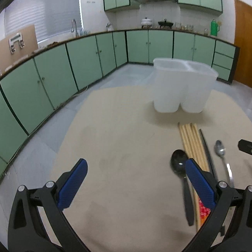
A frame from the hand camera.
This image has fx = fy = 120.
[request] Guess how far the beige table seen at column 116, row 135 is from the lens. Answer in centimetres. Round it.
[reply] 25
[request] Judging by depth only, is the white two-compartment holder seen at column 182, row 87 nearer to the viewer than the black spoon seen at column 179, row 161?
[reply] no
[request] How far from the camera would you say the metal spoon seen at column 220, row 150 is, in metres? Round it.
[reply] 0.18
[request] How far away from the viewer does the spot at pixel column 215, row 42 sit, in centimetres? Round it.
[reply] 112
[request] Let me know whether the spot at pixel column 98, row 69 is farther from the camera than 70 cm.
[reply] yes
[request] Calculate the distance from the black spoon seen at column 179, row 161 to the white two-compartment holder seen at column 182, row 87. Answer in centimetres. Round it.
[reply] 16
